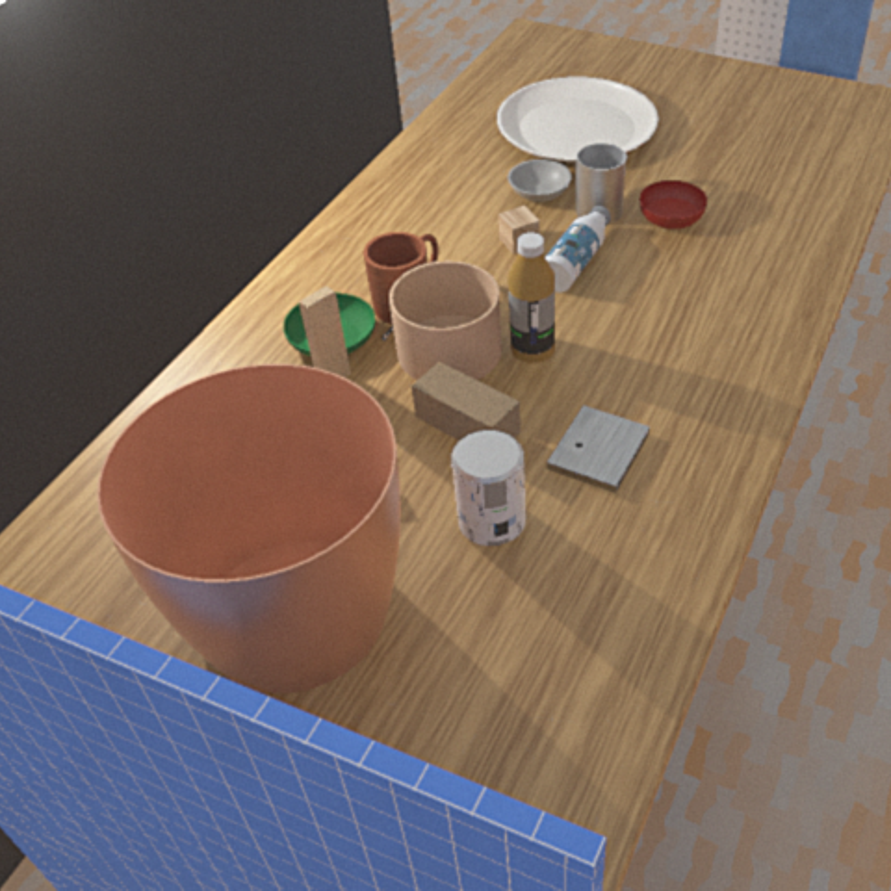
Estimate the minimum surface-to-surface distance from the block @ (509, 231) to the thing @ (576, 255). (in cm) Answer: 3.9
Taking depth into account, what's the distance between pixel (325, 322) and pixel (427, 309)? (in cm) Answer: 17.3
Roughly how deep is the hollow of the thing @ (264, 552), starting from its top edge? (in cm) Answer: 22.6
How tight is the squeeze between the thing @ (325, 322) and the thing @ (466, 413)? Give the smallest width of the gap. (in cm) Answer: 11.6
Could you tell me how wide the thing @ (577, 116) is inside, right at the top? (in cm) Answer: 25.0
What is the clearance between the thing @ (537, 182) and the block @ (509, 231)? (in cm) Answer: 5.0
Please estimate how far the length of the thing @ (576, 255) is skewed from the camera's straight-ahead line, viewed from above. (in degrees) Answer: 34
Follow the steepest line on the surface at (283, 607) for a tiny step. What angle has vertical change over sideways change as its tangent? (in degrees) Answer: 86
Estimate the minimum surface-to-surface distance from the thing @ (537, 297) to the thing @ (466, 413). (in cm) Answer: 10.3
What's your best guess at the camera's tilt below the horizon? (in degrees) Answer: 46
